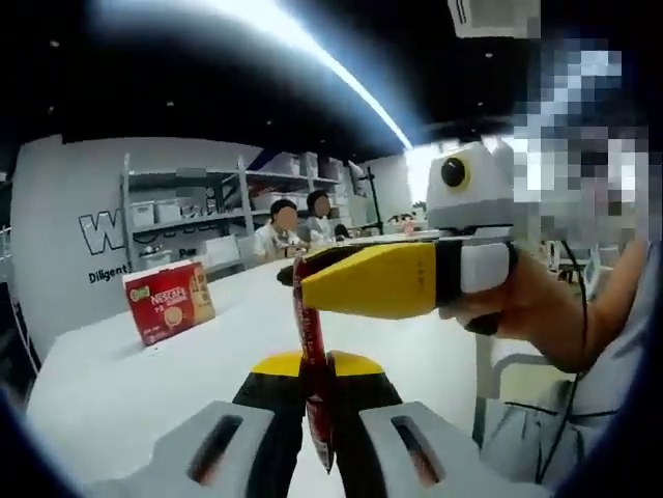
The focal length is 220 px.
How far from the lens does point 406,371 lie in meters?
0.24

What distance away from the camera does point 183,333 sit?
457 mm

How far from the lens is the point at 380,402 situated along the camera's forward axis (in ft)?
0.20

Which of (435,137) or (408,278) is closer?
(408,278)

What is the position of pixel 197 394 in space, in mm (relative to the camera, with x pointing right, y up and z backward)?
(-190, -213, -233)

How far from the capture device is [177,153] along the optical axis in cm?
225.3

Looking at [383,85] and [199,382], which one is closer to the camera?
[199,382]

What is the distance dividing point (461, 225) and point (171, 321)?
0.61 meters

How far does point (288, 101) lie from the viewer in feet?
8.06

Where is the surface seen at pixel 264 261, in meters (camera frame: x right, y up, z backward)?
(-0.456, -0.077, -1.623)

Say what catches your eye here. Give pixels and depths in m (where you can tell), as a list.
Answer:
- white table (125, 384)
- red coffee stick pouch (308, 342): 0.091 m
- red Nescafe box (169, 301): 0.445 m

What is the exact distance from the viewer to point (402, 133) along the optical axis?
373.9 centimetres

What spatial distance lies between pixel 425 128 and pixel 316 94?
2.66m

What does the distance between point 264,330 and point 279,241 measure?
4.172 feet

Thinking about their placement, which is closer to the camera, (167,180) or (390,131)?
(167,180)

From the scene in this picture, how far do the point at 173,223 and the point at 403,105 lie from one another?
3681 mm

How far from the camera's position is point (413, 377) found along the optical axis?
0.23 m

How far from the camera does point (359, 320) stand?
16.98 inches
